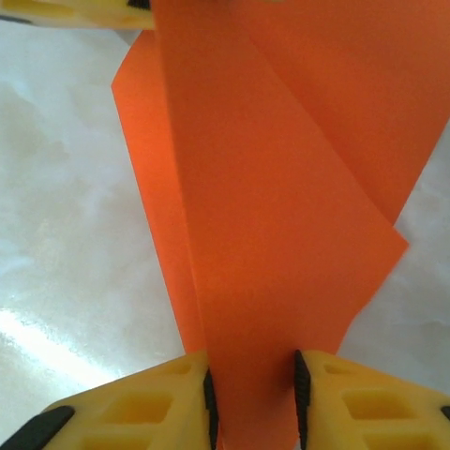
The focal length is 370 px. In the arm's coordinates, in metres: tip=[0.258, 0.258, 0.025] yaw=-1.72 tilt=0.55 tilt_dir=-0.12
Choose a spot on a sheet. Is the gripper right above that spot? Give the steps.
Sheet: at (276, 216)
Where the gripper would land: (259, 368)
Offset right in the image ≈ 0.004 m
Offset up in the image ≈ 0.038 m
Image right, in the arm's axes = (cos(yaw), sin(yaw)) = (cos(-1.72), sin(-1.72)) = (-0.149, -0.989)
Image up, in the arm's axes = (-sin(yaw), cos(yaw)) = (0.989, -0.149)
Move = offset right × image right + offset up × image up = 0.004 × (-0.149, -0.989) + 0.038 × (0.989, -0.149) = (0.037, -0.010) m
Goal = tip + move = (0.258, 0.258) + (0.037, -0.010) = (0.295, 0.248) m
Distance to move = √(0.037² + (-0.010)²) = 0.038 m
Lined up (within 0.02 m)? 0.038 ≥ 0.02, so no
